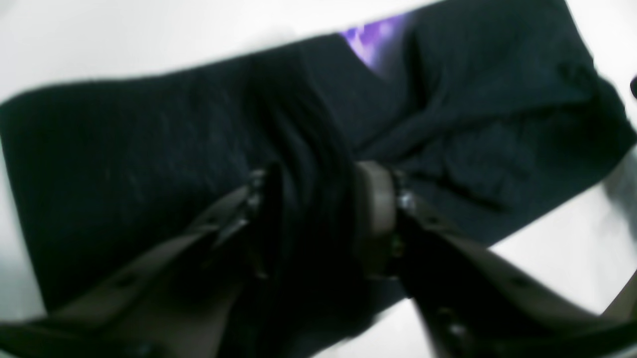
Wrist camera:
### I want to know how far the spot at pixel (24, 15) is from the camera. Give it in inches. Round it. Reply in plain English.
Seen from the camera, the spot at pixel (24, 15) lies at a depth of 6 inches.

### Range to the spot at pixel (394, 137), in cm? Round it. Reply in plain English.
In this image, the depth of the spot at pixel (394, 137) is roughly 19 centimetres.

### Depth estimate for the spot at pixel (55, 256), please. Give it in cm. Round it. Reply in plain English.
The spot at pixel (55, 256) sits 14 centimetres from the camera.

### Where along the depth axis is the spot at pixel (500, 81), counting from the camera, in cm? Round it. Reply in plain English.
The spot at pixel (500, 81) sits 23 centimetres from the camera.

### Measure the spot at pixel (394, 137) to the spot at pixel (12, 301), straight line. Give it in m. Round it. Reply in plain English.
The real-world distance between the spot at pixel (394, 137) and the spot at pixel (12, 301) is approximately 0.24 metres.

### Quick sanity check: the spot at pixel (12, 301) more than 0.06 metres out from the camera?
yes

